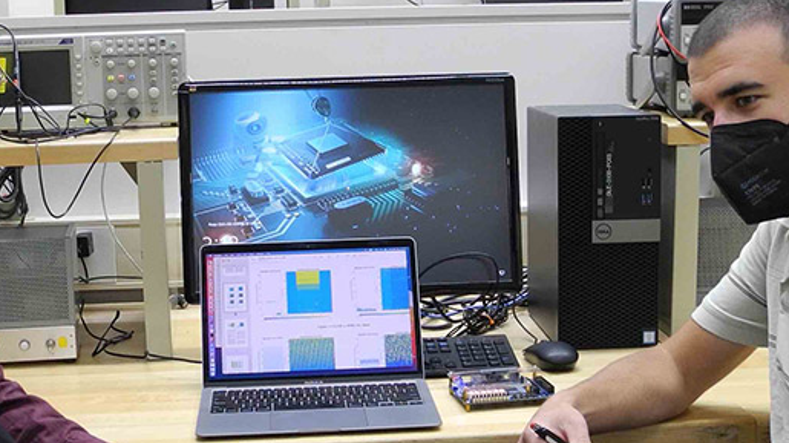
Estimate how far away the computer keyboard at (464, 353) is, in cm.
209.2
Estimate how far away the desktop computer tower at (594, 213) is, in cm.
213.9
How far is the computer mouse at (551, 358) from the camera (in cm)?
204.7
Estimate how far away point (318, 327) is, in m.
1.991
